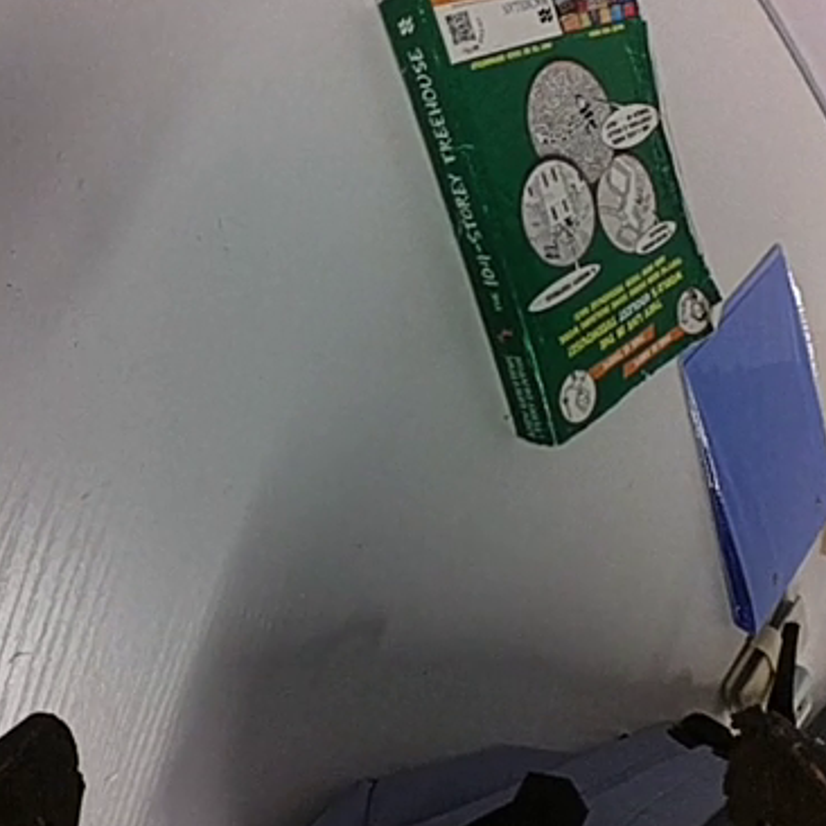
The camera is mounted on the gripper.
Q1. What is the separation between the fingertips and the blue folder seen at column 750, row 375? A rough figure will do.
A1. around 17in

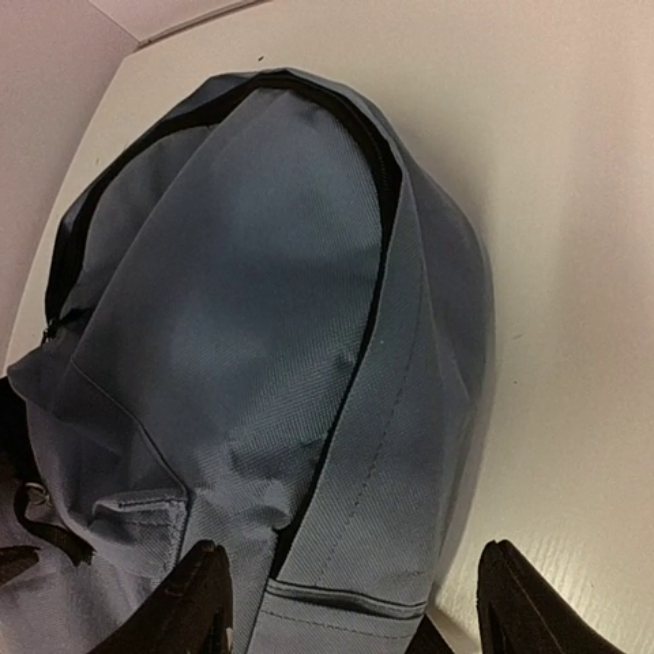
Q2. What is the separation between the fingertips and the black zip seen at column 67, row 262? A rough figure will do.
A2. around 12in

